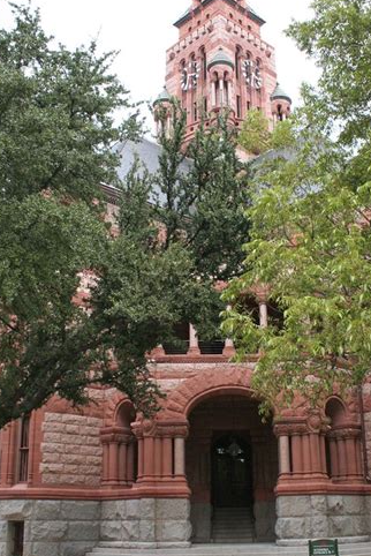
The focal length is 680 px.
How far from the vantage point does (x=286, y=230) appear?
44.8ft

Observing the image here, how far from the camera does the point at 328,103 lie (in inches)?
599

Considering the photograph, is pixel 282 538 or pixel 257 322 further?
pixel 257 322

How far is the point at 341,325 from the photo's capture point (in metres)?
10.3

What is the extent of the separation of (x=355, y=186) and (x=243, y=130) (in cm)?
1012

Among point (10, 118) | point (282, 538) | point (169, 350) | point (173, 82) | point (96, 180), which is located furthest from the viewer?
point (173, 82)

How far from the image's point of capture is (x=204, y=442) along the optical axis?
75.1 feet

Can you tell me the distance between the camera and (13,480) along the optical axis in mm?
20170

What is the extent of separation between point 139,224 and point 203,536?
36.4 feet

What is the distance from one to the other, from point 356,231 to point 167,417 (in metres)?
10.6

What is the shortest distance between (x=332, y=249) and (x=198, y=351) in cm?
920

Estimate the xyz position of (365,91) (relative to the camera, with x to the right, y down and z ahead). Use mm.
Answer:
(3755, -3872, 14137)

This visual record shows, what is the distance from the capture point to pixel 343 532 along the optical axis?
19.2 meters

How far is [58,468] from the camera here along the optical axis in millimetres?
20163

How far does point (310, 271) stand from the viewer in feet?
35.6

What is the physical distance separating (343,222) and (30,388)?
7794 mm

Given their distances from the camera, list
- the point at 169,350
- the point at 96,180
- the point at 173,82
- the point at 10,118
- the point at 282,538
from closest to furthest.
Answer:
the point at 10,118 < the point at 96,180 < the point at 282,538 < the point at 169,350 < the point at 173,82

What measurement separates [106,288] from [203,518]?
10.8 metres

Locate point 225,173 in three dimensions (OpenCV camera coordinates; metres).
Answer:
(1.06, -2.77, 18.19)

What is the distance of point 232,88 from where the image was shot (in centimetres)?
5874

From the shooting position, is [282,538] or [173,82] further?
[173,82]

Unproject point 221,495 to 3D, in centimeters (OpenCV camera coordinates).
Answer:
(126, 755, 2341)
